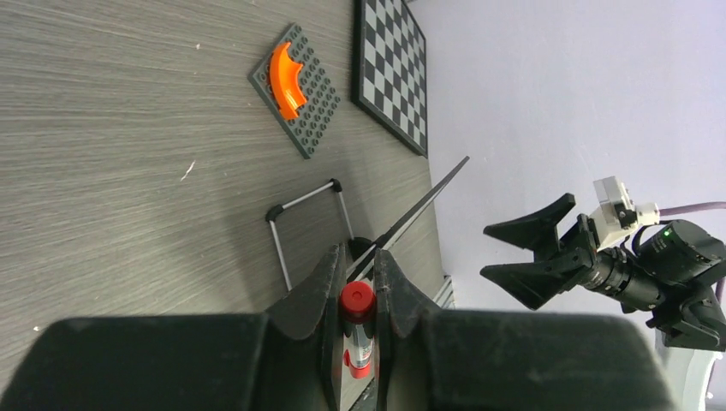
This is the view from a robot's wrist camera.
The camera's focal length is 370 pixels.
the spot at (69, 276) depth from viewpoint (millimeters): 251
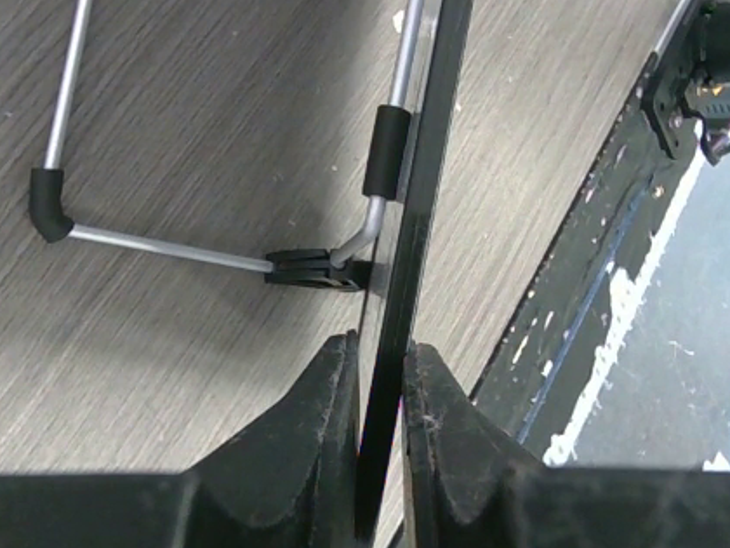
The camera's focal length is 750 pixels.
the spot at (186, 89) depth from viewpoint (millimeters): 296
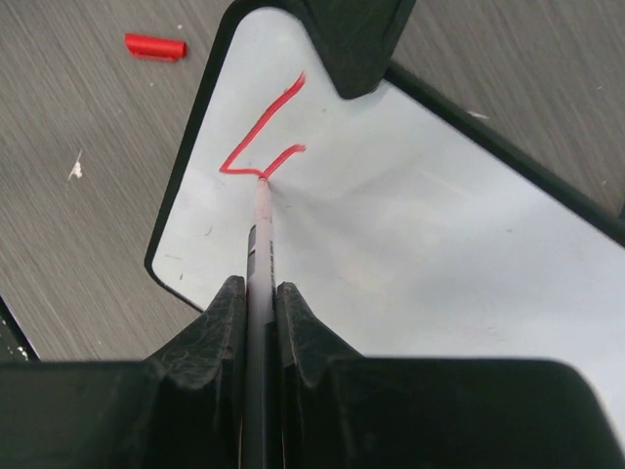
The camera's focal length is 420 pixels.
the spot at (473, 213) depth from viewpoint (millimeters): 158
